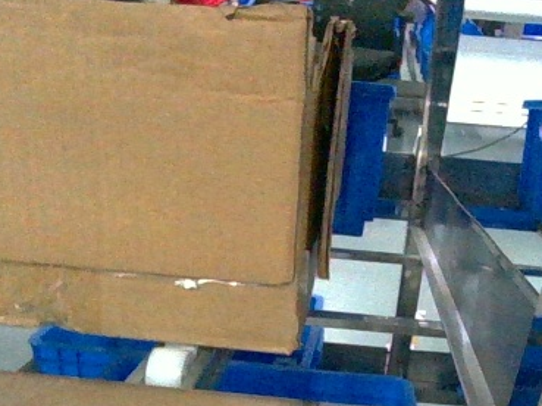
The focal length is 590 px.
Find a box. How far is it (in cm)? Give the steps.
Pixel: (80, 164)
Opposite edges: (80, 329), (105, 2)
Size in pixels = √((105 - 80)² + (329 - 2)²) = 328 px
True size ≈ 18.9 cm
Distance from the camera = focal length × true size / size in pixels = 590 × 18.9 / 328 = 34.0 cm
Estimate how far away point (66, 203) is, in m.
0.34
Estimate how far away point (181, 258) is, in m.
0.34
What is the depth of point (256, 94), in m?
0.31
